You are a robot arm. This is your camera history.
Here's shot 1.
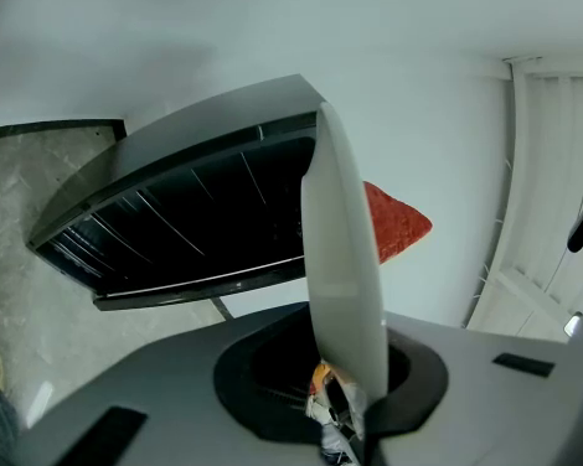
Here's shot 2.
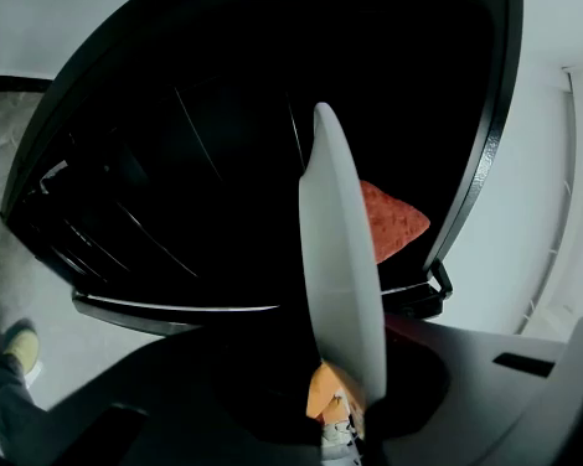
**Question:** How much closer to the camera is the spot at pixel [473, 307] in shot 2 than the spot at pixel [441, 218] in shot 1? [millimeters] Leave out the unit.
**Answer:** 509

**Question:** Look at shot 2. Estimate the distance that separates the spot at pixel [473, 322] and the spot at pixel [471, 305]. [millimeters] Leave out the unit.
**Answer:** 157

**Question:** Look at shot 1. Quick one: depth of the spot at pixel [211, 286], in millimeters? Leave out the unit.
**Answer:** 489

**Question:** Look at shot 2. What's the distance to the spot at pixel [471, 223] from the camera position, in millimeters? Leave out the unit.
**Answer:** 543

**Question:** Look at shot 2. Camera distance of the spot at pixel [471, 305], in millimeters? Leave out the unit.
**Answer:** 676

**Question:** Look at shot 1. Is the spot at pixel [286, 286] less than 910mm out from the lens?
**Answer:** No

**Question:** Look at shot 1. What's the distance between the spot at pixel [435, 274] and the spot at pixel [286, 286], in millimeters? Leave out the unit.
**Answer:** 1380

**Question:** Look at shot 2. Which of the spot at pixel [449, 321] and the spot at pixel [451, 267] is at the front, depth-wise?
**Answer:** spot at pixel [451, 267]

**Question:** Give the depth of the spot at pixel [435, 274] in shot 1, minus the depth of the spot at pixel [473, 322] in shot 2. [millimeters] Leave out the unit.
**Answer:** 766

